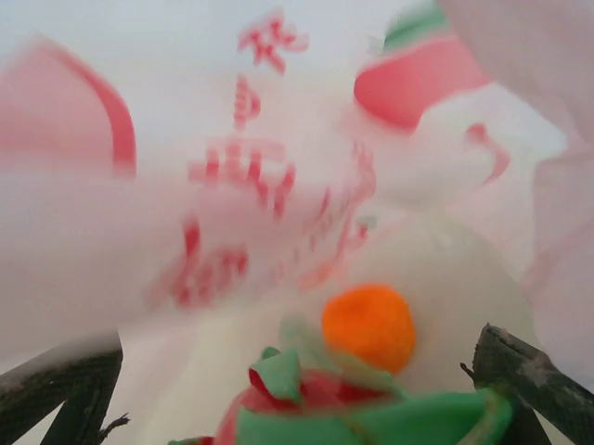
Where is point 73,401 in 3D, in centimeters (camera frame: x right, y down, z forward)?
(-4.8, 3.9, 7.8)

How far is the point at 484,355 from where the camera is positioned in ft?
0.285

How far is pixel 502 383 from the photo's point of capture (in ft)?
0.265

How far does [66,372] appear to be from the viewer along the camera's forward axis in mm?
71

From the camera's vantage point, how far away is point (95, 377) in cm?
8.0

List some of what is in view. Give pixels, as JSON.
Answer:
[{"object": "orange fruit", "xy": [368, 326]}]

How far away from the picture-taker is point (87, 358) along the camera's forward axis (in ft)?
0.250

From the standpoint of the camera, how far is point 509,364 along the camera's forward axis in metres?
0.079

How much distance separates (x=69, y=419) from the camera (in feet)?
0.254

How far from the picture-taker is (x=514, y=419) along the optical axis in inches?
3.00

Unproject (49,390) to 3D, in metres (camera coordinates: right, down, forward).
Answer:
(-0.045, 0.032, 0.067)
